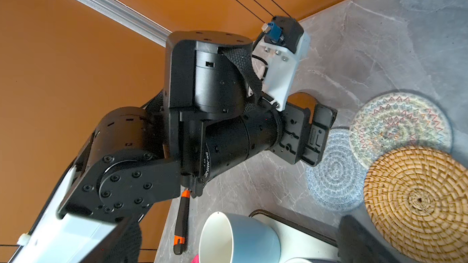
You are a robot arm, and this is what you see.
Query: how far sideways is the tan rattan coaster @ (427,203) from the tool tip
[millimeters] Answer in a sentence.
Result: It's 193 millimetres right.
Query: Tell me whether the jaws would still fall short of the tan rattan coaster once pushed 54 millimetres along their axis. True or false?
Result: true
